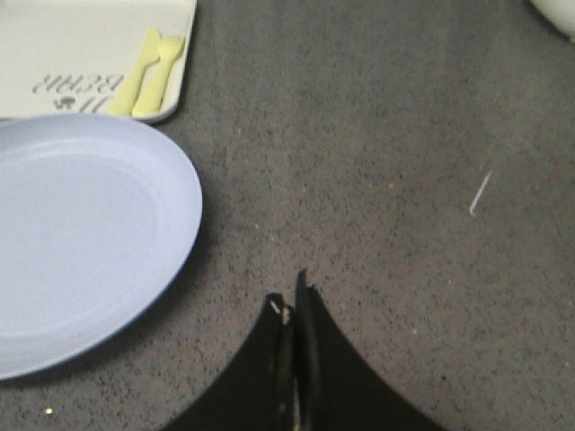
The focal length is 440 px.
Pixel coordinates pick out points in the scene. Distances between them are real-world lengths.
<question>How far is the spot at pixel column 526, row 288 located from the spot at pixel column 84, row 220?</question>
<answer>32.4 centimeters</answer>
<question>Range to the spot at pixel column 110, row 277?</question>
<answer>30.3 centimeters</answer>
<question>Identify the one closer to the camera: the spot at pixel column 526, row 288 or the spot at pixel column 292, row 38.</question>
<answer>The spot at pixel column 526, row 288</answer>
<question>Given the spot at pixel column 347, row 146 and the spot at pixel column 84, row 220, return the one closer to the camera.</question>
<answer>The spot at pixel column 84, row 220</answer>
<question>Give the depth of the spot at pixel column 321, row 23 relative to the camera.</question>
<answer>54.1 centimeters</answer>
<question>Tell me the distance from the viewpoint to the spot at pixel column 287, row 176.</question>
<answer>37.2 centimeters</answer>
